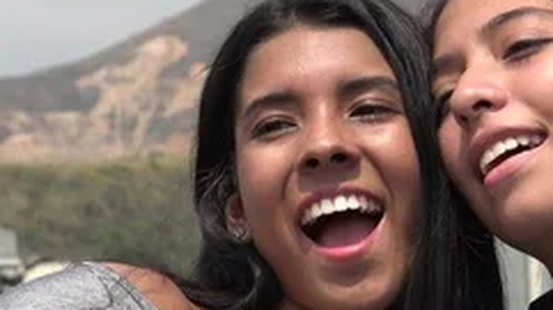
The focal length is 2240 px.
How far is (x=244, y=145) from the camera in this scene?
390 cm

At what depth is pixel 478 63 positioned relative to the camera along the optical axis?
3622mm

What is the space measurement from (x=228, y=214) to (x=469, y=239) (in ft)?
1.46

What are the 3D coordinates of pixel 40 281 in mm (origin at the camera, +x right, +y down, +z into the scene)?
(-374, 200, 3547)

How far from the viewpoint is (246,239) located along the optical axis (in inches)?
155

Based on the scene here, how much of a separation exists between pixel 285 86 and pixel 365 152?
0.19m

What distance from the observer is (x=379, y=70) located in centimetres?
384

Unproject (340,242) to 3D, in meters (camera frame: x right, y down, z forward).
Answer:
(0.11, 0.15, 3.80)

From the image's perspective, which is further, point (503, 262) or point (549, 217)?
point (503, 262)

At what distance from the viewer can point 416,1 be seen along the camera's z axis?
4031 millimetres

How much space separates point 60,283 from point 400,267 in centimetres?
62

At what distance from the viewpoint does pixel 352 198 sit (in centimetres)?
376

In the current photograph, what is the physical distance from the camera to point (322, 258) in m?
3.78

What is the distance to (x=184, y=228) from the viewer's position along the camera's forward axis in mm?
4246

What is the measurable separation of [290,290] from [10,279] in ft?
189

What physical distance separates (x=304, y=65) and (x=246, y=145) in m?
0.17

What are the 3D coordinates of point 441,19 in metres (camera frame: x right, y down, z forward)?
(0.28, -0.23, 3.78)

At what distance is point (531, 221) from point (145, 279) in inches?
26.4

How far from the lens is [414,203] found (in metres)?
3.81
